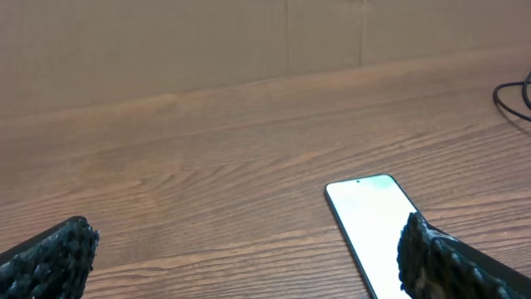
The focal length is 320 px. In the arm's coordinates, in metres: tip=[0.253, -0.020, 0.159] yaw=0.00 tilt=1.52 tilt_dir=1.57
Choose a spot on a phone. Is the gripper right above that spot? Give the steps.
Phone: at (373, 207)
Where the gripper would land: below the image
Error right in the image ≈ 0.109 m
Error up in the image ≈ 0.169 m
Image right, in the arm's axes = (cos(yaw), sin(yaw)) = (cos(0.00), sin(0.00)) = (1.000, 0.000)
Image up, in the arm's axes = (-sin(yaw), cos(yaw)) = (0.000, 1.000)
Move = error right × image right + error up × image up = 0.109 × (1.000, 0.000) + 0.169 × (0.000, 1.000) = (0.109, 0.169) m
Goal = tip + move = (0.253, -0.020) + (0.109, 0.169) = (0.362, 0.149) m
Distance to move = √(0.109² + 0.169²) = 0.201 m
Lined up (within 0.02 m)? 0.201 ≥ 0.02, so no
